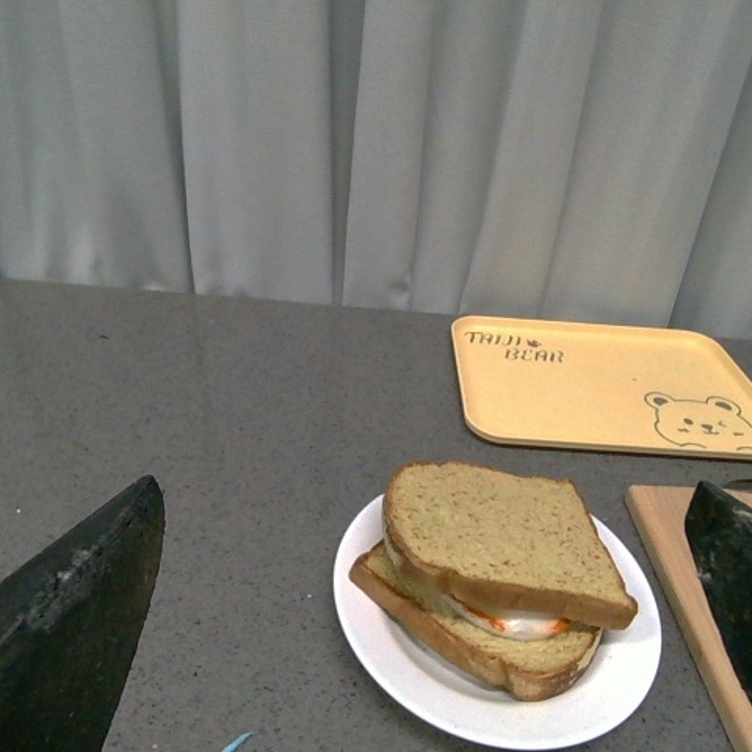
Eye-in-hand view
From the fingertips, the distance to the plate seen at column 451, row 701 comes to 273 millimeters.
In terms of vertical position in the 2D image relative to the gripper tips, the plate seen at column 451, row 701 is further down.
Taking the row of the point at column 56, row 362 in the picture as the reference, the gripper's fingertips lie below it.
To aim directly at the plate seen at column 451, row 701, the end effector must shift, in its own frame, down.
